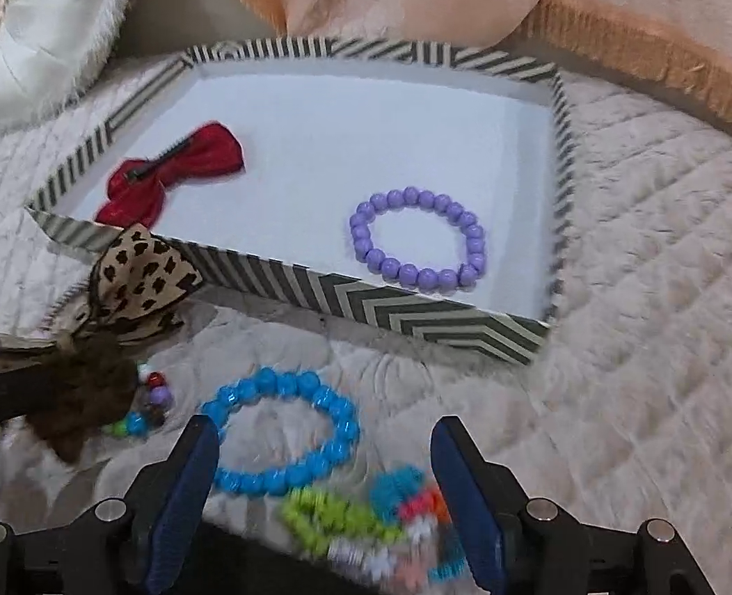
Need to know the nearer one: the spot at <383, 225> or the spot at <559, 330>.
The spot at <559, 330>

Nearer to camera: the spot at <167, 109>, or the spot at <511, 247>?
The spot at <511, 247>

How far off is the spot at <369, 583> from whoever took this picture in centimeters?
12.9 cm

